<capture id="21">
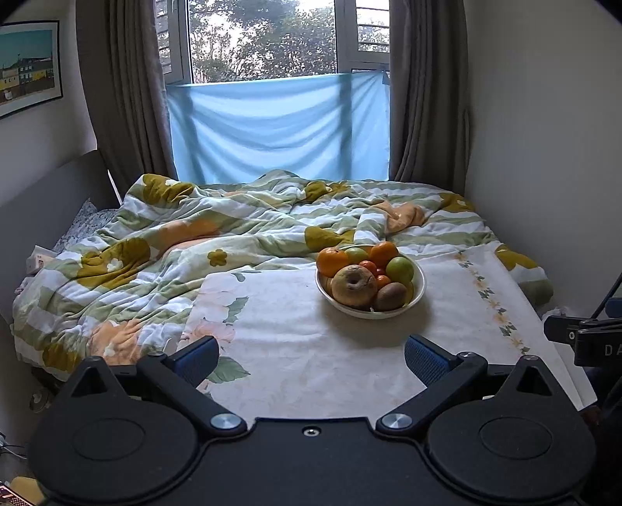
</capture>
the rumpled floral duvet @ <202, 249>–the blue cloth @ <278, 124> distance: 97.4 centimetres.
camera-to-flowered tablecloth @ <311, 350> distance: 42.0 centimetres.
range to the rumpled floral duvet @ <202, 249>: 91.4 centimetres.
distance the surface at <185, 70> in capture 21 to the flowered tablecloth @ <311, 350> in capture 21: 167.6 centimetres.
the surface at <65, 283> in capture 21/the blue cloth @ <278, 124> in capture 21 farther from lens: The blue cloth @ <278, 124> in capture 21.
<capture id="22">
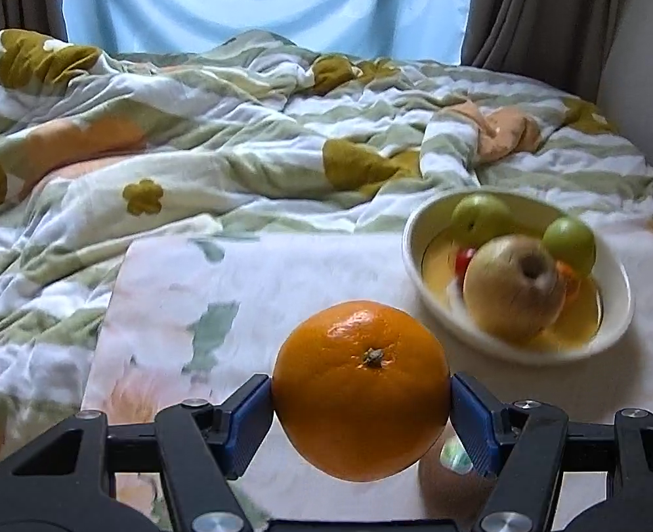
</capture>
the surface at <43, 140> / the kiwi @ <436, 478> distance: 84.5 centimetres.
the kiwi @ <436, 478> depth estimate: 23.3 centimetres.
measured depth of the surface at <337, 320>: 13.1 centimetres.
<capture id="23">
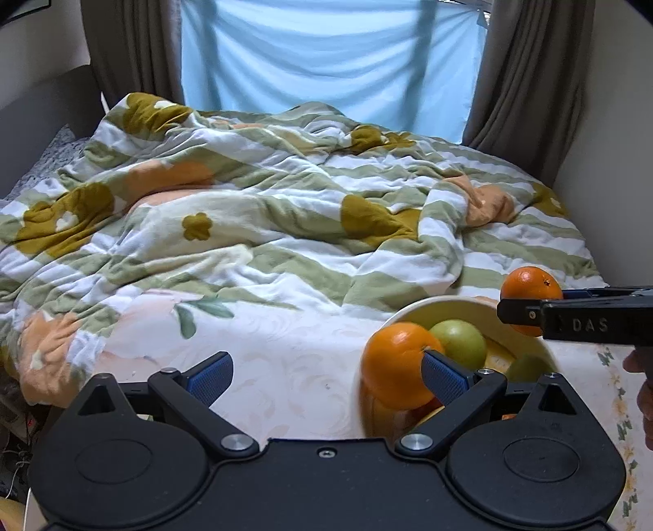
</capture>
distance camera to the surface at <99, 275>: 50.7 centimetres.
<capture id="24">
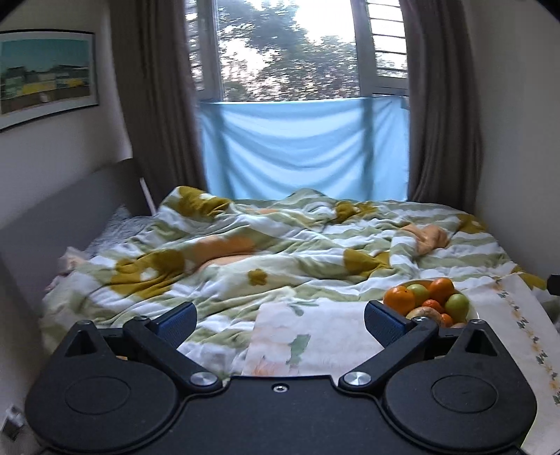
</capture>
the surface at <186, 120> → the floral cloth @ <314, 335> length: 135.5 centimetres.
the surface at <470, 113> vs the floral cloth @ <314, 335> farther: The surface at <470, 113>.
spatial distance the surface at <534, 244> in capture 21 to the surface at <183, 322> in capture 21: 127.1 centimetres.
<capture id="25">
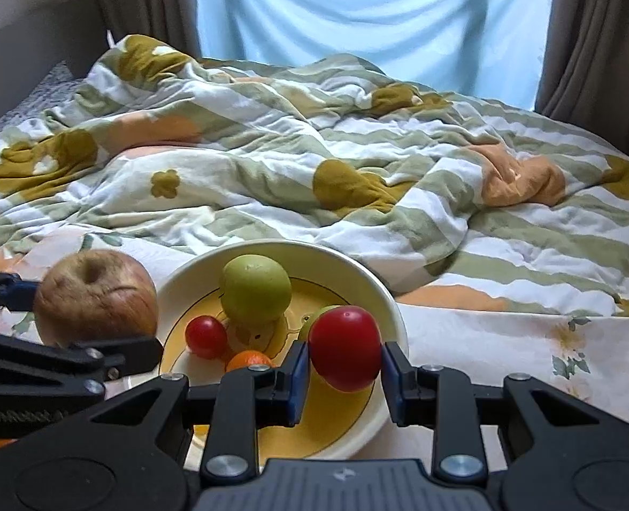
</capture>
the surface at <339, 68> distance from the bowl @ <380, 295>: 101.1 centimetres.
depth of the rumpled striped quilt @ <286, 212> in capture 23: 60.6 centimetres.
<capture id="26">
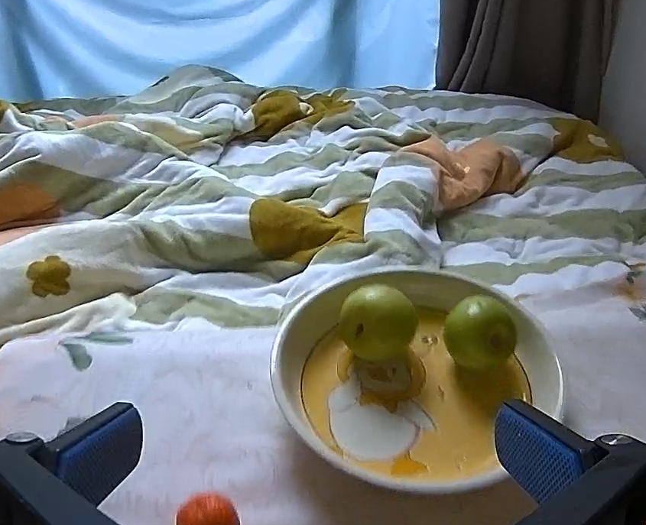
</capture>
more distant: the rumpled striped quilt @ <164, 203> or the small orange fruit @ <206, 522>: The rumpled striped quilt.
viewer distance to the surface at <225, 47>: 145.7 centimetres.
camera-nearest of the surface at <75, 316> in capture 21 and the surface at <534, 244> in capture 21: The surface at <75, 316> in capture 21.
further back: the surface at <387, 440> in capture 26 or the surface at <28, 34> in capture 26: The surface at <28, 34> in capture 26.
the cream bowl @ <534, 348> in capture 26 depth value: 38.6 centimetres.
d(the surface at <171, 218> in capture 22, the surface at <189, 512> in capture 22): 69.8 centimetres.
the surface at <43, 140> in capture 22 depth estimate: 75.9 centimetres.
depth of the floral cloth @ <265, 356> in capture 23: 24.4 centimetres.
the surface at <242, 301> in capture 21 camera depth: 51.0 centimetres.
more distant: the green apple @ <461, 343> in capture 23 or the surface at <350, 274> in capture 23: The surface at <350, 274> in capture 23.
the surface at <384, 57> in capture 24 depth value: 118.5 centimetres.
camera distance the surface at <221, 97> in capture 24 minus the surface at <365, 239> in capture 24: 36.3 centimetres.
